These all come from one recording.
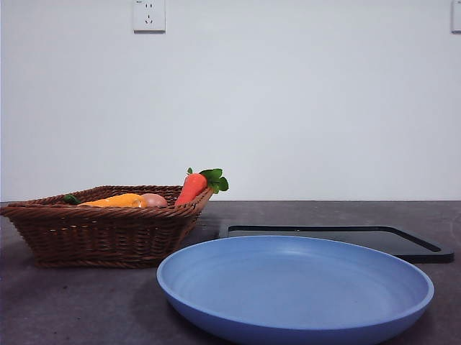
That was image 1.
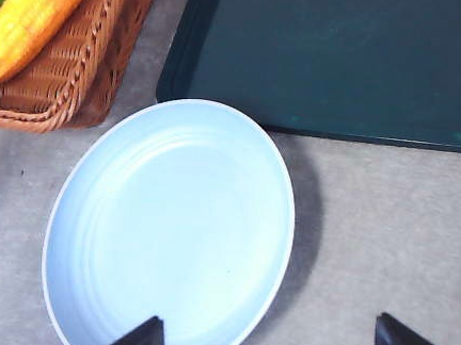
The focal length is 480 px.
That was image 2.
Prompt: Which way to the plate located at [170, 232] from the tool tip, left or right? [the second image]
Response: left

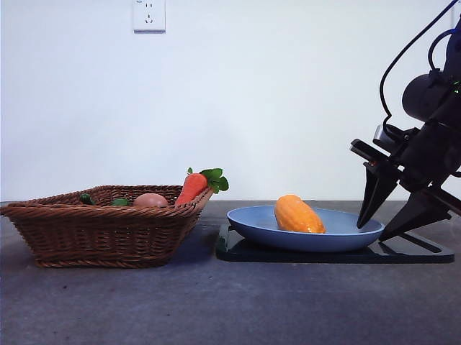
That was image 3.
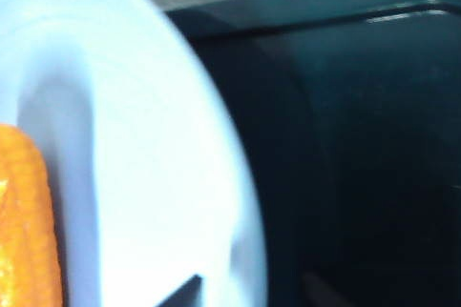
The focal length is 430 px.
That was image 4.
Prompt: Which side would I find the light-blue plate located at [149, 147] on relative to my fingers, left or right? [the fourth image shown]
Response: left

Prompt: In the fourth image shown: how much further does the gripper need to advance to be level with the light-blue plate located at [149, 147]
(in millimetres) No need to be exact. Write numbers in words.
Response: forty millimetres

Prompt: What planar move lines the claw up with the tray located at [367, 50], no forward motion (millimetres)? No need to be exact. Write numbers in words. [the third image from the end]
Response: right sixty-seven millimetres, up fifty-eight millimetres

